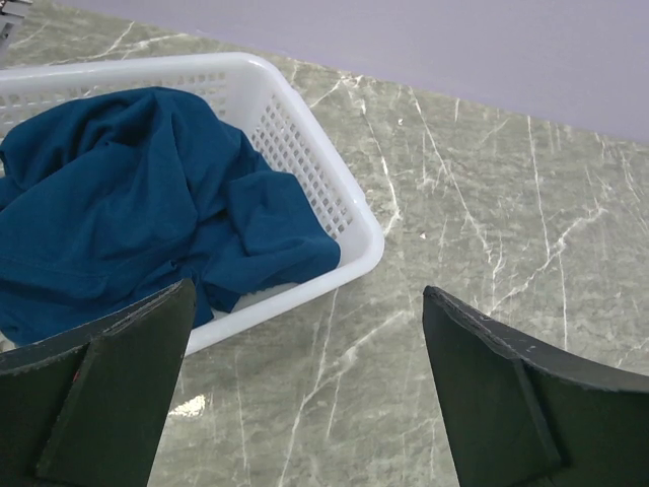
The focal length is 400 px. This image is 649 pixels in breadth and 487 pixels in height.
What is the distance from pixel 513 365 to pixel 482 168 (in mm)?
576

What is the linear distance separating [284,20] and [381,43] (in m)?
0.147

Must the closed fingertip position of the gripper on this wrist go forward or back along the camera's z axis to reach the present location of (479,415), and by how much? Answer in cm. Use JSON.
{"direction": "back", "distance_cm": 5.4}

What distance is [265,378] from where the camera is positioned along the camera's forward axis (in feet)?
1.179

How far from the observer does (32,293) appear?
0.956 feet

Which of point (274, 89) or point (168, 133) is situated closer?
point (168, 133)

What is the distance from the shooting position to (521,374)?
7.5 centimetres

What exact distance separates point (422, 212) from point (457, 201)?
67 millimetres

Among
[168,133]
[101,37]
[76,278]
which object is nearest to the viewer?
[76,278]

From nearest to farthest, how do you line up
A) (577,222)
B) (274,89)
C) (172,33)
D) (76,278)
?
(76,278) → (274,89) → (172,33) → (577,222)

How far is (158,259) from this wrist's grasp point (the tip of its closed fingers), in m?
0.225

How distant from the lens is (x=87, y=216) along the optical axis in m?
0.307

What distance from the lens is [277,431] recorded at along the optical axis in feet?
1.119

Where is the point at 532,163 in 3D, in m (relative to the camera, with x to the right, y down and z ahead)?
(0.344, -0.135, 0.646)

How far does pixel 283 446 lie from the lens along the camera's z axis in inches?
13.27

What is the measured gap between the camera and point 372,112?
58.8 centimetres

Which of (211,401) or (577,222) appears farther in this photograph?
(577,222)

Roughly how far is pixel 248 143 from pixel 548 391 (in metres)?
0.394

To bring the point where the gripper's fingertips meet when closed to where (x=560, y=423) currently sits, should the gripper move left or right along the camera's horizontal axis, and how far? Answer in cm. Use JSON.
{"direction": "right", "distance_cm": 4.4}

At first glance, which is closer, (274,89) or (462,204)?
(274,89)

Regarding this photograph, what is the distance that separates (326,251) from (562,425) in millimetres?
293

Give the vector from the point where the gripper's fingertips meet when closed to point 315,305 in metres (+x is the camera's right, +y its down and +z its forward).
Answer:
(-0.001, 0.044, 0.260)

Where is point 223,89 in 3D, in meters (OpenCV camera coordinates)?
(-0.103, -0.162, 0.410)

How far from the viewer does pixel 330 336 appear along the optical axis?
1.304ft

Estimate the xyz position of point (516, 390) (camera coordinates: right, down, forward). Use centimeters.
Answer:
(3.8, 2.8, 7.6)

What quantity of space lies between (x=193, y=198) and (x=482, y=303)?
34.8 cm

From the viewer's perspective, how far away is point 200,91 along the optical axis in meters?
0.398
